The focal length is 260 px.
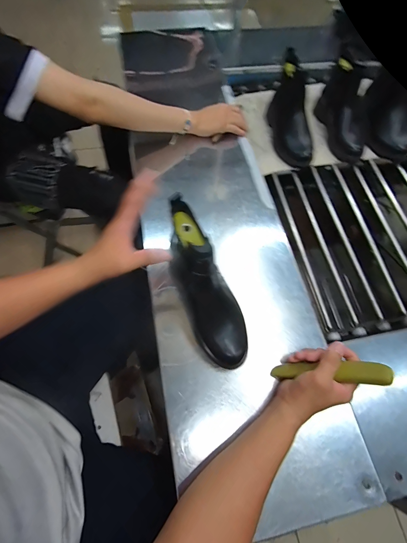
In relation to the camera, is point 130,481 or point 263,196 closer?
point 130,481

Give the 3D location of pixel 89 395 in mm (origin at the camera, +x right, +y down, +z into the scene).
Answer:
(-245, 267, 553)

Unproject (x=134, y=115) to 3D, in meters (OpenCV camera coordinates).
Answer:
(-0.147, -0.331, 0.546)

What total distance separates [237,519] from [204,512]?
0.132 ft

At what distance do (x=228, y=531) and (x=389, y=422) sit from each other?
310 millimetres

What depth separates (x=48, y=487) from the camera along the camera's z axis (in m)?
0.33

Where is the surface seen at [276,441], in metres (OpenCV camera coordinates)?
(0.101, 0.237, 0.358)

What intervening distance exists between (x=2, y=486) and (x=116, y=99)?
2.027ft

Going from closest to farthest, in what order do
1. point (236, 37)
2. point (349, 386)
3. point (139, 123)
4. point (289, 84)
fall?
point (349, 386), point (139, 123), point (289, 84), point (236, 37)

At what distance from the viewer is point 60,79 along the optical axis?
46.1 centimetres

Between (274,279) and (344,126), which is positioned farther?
(344,126)

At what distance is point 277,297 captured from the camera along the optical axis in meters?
0.50

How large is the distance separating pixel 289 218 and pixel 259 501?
1.826 feet

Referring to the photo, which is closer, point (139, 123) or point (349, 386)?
point (349, 386)

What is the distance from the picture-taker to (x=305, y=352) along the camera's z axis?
41.9 centimetres

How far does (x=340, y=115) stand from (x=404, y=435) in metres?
0.73

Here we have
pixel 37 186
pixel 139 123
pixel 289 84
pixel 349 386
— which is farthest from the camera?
pixel 289 84

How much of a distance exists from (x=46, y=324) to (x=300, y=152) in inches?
27.89

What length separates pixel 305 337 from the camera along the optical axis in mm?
467

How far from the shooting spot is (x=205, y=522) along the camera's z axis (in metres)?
0.31

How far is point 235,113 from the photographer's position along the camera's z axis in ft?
2.15

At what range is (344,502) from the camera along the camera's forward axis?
374mm

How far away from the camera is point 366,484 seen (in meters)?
0.38
